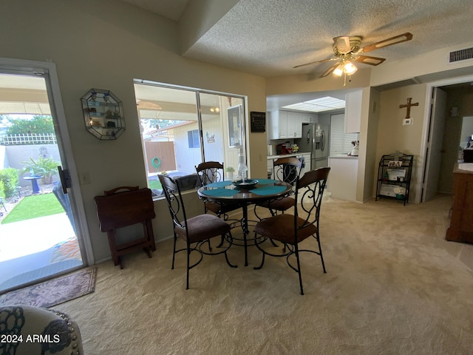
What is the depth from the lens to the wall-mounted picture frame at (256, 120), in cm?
375.4
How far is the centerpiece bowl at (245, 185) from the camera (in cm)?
230.0
